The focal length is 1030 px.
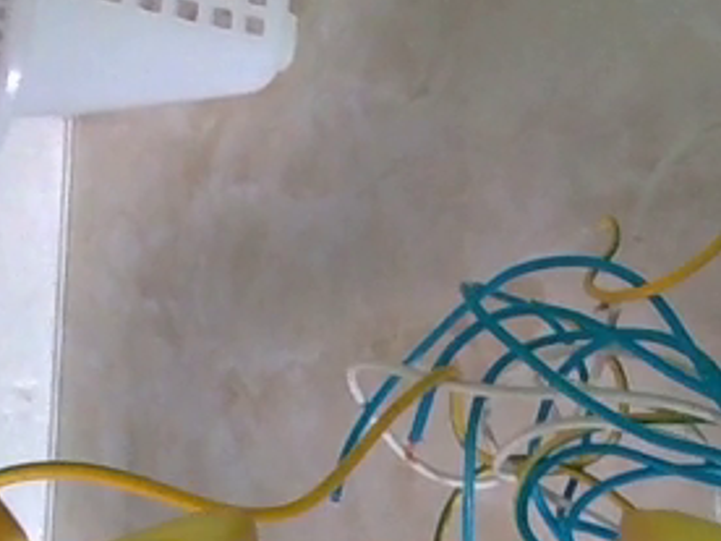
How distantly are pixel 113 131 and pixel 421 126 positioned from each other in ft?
0.808

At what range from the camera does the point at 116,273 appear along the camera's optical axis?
485 millimetres

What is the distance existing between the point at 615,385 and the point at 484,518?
0.060 meters

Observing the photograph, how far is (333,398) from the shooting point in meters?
0.328

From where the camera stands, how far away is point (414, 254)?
296 millimetres

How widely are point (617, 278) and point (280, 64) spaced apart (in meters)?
0.167

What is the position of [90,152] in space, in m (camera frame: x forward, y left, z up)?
(0.525, 0.135, 0.060)

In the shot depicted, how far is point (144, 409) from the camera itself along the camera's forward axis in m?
0.450

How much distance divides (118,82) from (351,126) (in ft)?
0.237

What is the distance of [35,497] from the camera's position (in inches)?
20.92

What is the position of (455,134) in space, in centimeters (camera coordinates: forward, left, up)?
(28.2, -2.6, 3.8)

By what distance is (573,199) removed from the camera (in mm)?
244

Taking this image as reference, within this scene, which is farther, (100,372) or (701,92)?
(100,372)

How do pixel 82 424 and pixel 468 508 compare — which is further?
pixel 82 424

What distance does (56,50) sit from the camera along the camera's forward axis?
0.925 feet

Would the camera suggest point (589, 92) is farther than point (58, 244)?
No

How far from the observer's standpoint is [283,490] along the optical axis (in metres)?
0.351

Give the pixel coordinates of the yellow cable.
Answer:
[121,482]
